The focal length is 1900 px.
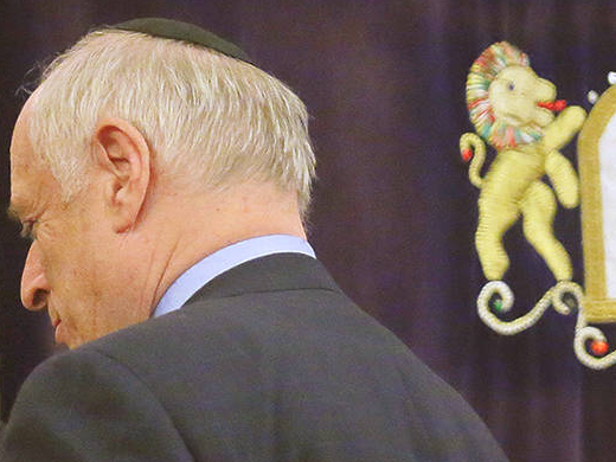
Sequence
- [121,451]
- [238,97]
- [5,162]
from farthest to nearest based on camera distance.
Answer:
[5,162], [238,97], [121,451]

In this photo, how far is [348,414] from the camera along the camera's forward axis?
5.47 ft

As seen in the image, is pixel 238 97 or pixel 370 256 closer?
pixel 238 97

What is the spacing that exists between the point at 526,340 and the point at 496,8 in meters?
0.88

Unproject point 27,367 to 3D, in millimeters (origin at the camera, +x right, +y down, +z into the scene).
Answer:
(-637, 311, 4312)

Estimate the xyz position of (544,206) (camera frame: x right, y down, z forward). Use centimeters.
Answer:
(63, -6, 503)

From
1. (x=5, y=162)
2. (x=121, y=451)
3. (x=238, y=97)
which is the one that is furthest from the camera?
(x=5, y=162)

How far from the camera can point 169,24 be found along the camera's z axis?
6.60 ft

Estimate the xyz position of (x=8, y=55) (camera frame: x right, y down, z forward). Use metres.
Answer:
(-0.69, -0.41, 4.43)

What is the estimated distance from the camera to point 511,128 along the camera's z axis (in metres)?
5.00

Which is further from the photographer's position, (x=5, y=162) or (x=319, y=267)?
(x=5, y=162)

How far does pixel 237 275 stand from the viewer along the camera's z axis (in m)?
1.78

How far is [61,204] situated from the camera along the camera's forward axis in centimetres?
187

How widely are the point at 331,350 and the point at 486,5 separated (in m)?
3.44

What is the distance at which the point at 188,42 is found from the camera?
1.95m

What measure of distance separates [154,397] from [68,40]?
299cm

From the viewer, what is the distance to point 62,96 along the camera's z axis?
189 cm

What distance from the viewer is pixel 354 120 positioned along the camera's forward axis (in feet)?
15.7

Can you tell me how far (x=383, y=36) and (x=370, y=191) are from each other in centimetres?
40

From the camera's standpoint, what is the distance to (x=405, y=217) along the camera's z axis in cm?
484

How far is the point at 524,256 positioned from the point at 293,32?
851 millimetres

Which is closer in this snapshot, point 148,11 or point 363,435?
point 363,435

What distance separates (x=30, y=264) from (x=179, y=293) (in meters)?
0.27
